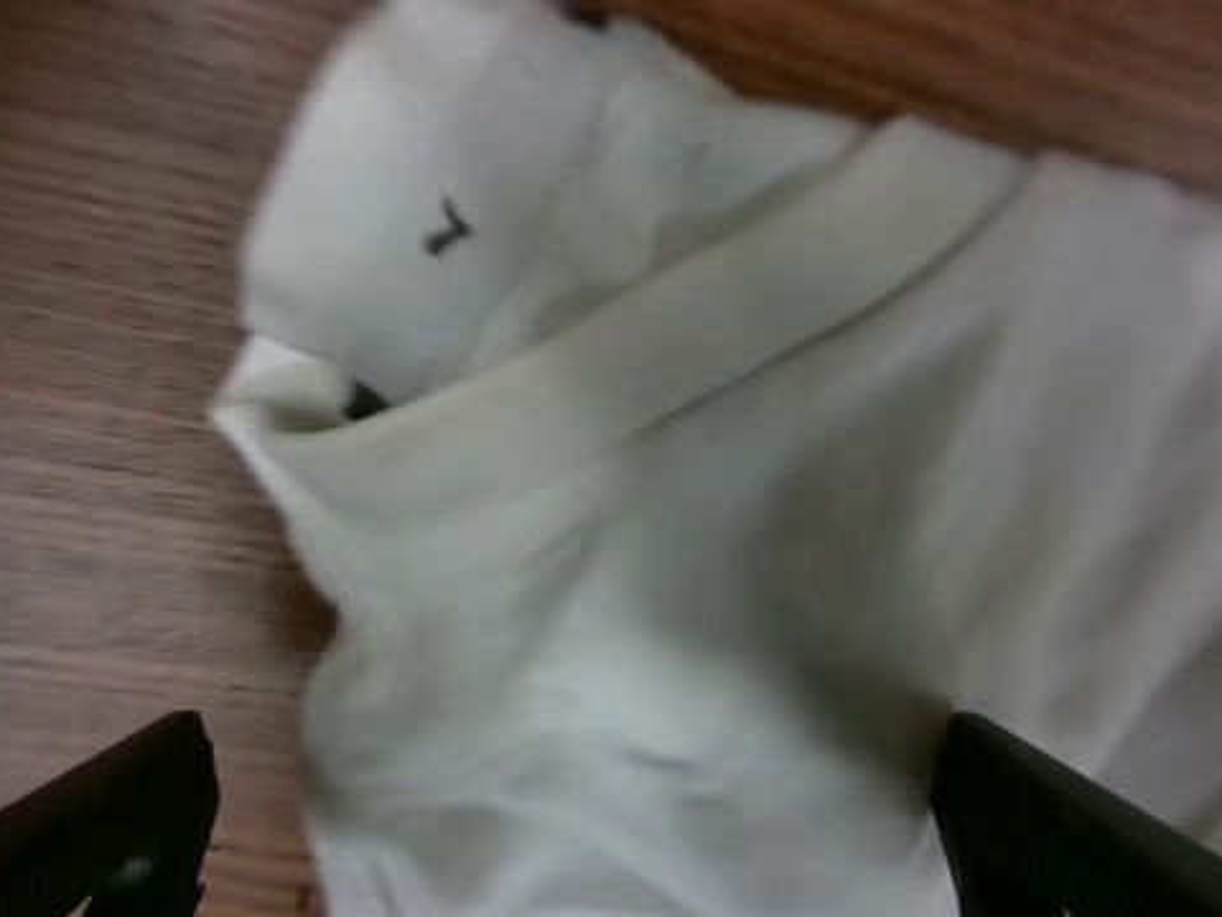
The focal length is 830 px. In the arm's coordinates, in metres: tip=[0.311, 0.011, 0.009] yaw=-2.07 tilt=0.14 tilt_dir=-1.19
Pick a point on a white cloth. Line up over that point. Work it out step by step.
White cloth: at (882, 431)
Spot straight below the gripper: (571, 726)
Offset right in the image ~ 0.035 m
Offset up in the image ~ 0.035 m
Image right, in the arm's axes = (cos(yaw), sin(yaw)) = (cos(-2.07), sin(-2.07)) = (-0.479, -0.878)
Image up, in the arm's axes = (-sin(yaw), cos(yaw)) = (0.878, -0.479)
Move = offset right * image right + offset up * image up = 0.035 * (-0.479, -0.878) + 0.035 * (0.878, -0.479) = (0.014, -0.047) m
Target = tip + move = (0.311, 0.011) + (0.014, -0.047) = (0.325, -0.036) m
Length of the move = sqrt(0.014**2 + (-0.047)**2) = 0.049 m
Already lined up (within 0.02 m)? 0.049 >= 0.02, so no
